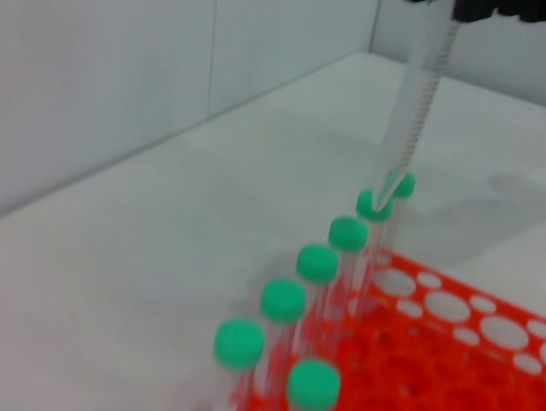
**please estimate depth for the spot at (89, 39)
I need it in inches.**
20.0 inches

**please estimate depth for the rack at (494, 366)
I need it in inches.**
14.5 inches

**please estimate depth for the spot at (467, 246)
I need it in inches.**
21.8 inches

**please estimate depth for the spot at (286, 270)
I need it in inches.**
19.5 inches

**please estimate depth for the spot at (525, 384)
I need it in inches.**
14.1 inches

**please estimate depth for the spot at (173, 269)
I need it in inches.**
18.8 inches

